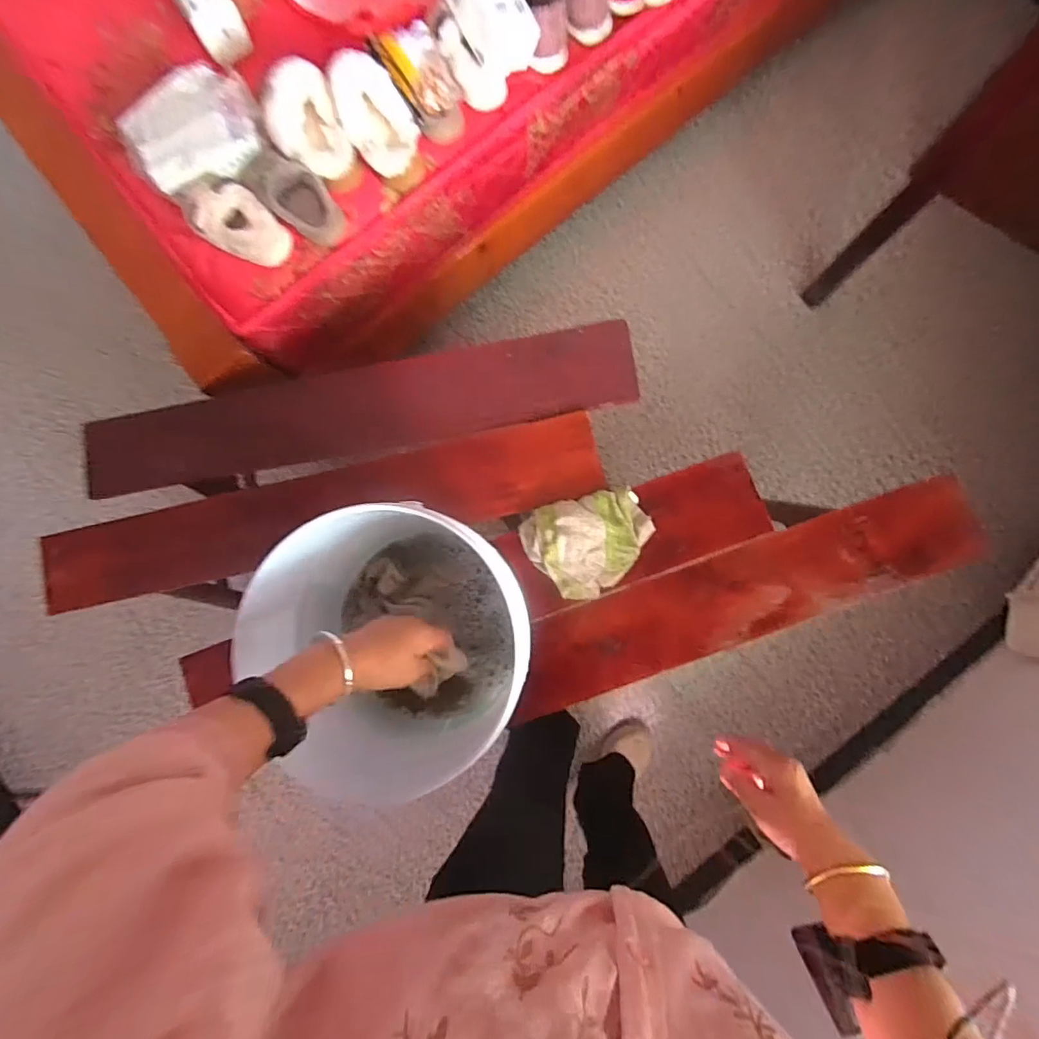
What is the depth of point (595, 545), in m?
0.818
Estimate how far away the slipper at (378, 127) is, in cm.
90.1
